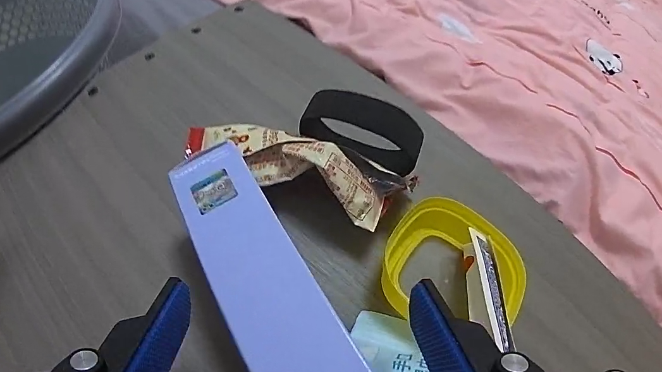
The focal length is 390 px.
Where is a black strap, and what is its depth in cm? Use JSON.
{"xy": [369, 114], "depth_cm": 18.3}
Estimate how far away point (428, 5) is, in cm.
49.2
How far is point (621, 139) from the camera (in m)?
0.385
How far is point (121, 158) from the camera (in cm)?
20.5
